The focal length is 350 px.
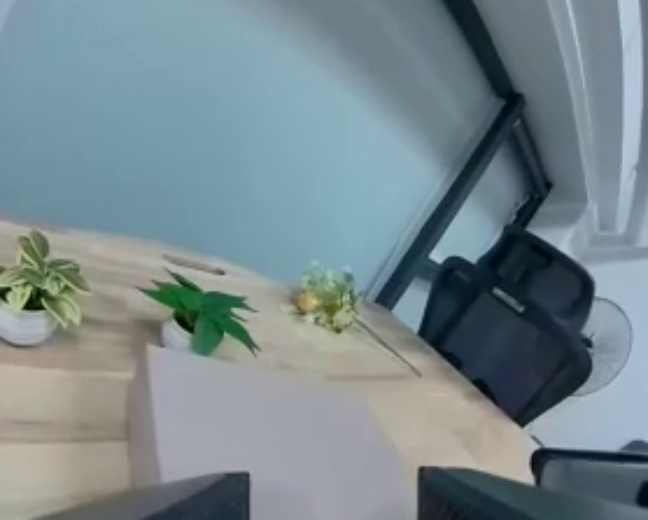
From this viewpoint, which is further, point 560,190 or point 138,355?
point 560,190

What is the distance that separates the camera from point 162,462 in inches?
6.68

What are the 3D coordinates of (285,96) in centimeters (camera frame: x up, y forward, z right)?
(44.6, 91.9, -10.5)

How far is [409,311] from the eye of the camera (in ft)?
5.699

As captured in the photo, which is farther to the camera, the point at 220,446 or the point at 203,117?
the point at 203,117

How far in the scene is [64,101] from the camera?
0.628m

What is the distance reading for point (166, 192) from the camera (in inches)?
33.92

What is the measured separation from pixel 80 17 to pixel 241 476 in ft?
2.880

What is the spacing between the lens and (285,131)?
970 millimetres

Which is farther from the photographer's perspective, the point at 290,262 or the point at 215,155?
the point at 290,262

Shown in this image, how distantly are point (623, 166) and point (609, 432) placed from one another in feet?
6.327

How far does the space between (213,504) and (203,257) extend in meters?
0.619

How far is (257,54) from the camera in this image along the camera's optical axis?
2.687 ft

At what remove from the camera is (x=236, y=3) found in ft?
2.383

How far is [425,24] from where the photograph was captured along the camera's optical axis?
1026 millimetres

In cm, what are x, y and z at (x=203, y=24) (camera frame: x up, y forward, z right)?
(54.4, 71.5, -27.3)

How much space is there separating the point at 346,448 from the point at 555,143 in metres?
1.813

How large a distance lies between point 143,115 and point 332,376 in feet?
2.334

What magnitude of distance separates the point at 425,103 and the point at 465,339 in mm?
840

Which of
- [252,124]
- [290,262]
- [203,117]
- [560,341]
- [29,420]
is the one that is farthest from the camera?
[290,262]

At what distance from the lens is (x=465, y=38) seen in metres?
1.138

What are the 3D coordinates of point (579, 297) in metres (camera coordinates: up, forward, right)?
(-0.079, 0.727, 0.614)

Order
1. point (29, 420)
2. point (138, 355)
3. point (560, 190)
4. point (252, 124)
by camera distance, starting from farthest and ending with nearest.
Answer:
point (560, 190), point (252, 124), point (138, 355), point (29, 420)
